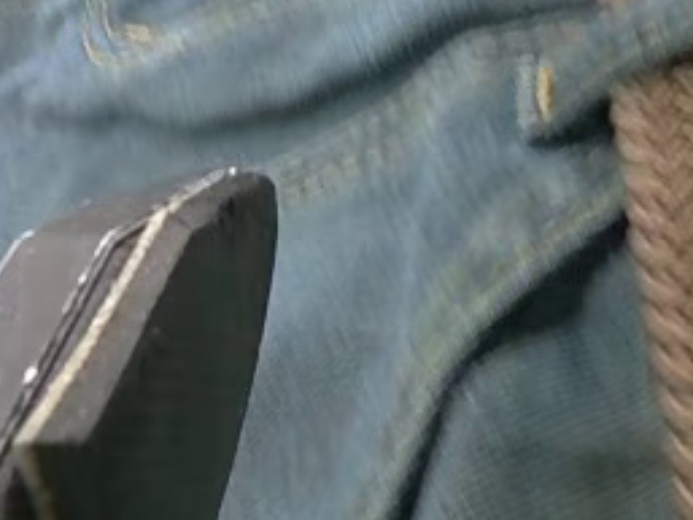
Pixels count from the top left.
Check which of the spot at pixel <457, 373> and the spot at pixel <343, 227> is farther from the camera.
The spot at pixel <343, 227> lies farther out.

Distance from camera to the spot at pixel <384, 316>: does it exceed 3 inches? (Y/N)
Y

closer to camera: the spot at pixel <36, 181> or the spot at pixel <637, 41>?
the spot at pixel <637, 41>

